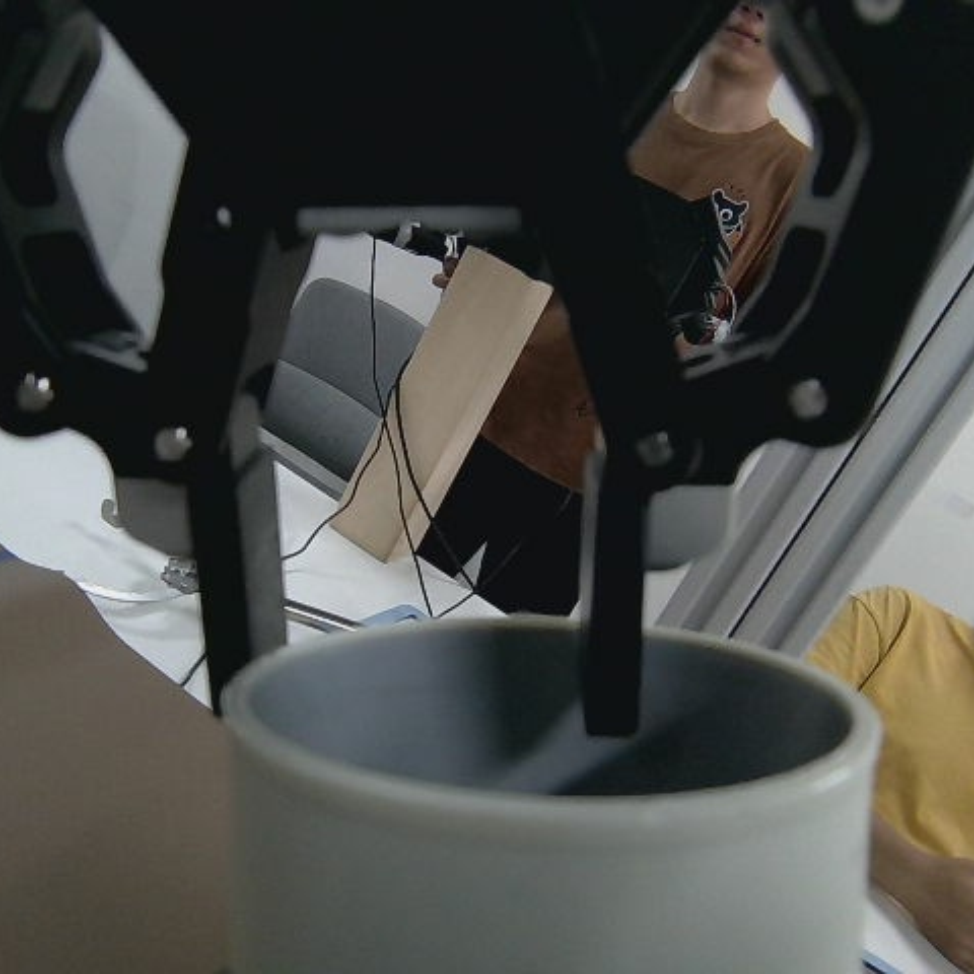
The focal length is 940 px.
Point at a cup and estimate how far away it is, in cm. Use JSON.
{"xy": [433, 820], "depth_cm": 10.0}
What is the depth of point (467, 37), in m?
0.101
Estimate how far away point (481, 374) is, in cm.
113.6
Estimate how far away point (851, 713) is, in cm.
13.4
